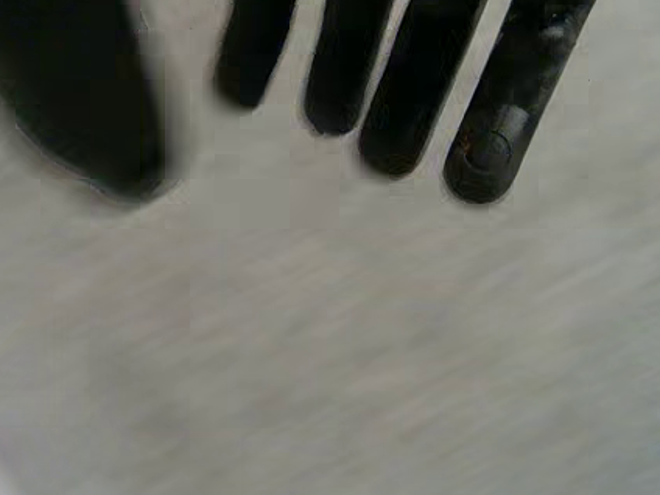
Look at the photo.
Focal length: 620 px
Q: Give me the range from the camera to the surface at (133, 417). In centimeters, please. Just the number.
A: 55.3
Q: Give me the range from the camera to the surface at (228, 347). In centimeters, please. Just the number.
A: 55.6
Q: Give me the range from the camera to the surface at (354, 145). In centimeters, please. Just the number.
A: 55.4
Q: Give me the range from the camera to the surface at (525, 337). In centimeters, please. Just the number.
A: 57.4
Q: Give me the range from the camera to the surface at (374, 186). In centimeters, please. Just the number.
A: 55.7
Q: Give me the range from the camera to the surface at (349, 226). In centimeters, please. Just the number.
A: 55.8
